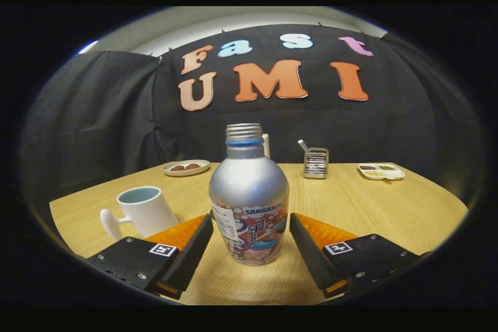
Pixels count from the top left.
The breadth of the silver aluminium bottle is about 2.6 in.
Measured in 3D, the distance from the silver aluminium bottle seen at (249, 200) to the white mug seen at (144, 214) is 6.6 in.
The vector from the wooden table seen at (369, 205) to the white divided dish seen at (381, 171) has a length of 10.4 in.
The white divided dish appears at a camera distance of 16.1 in.
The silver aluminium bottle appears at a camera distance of 4.6 in.
